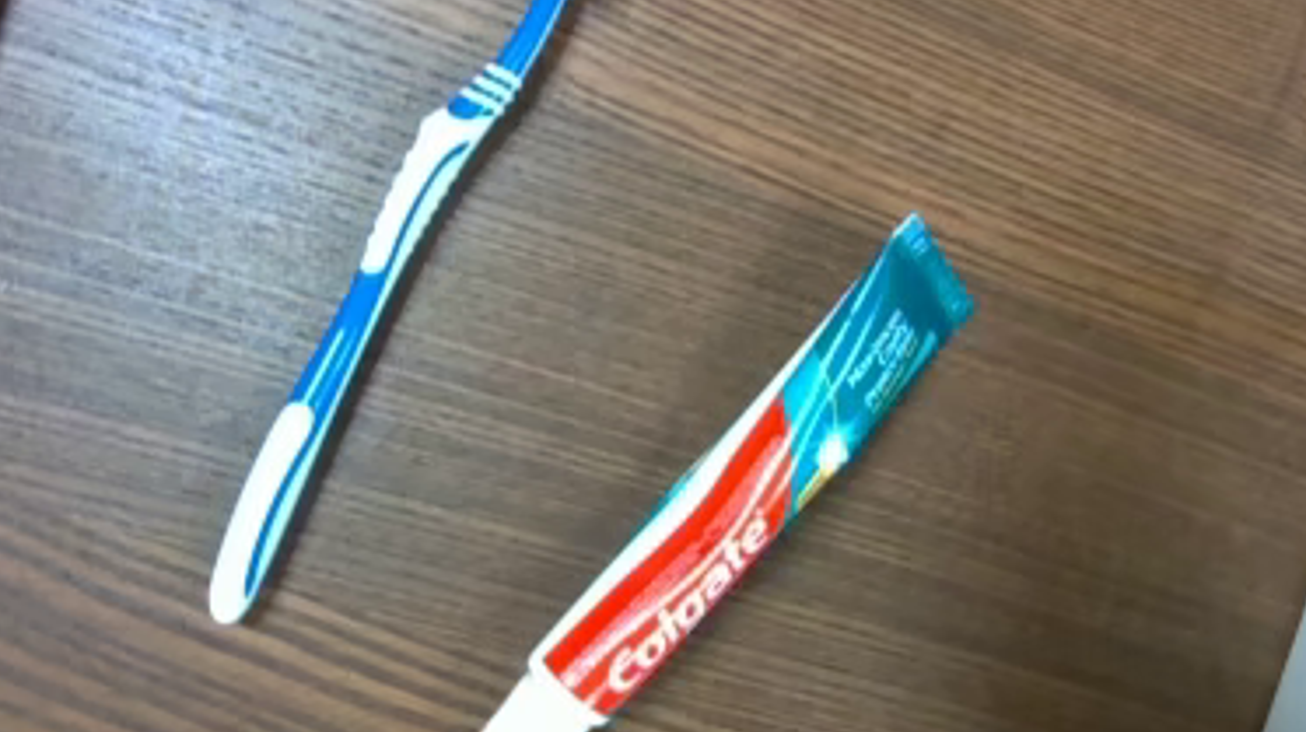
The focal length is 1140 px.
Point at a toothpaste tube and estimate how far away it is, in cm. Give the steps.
Pixel: (803, 429)
Opposite edges: (686, 473), (768, 544)
Size in the image = √((768 - 686)² + (544 - 473)²) = 108 px
Real size ≈ 2.3 cm
Depth = focal length × real size / size in the image = 1140 × 2.3 / 108 = 24.3 cm
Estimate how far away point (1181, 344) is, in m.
0.268
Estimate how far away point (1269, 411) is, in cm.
27.2
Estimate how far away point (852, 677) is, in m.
0.262
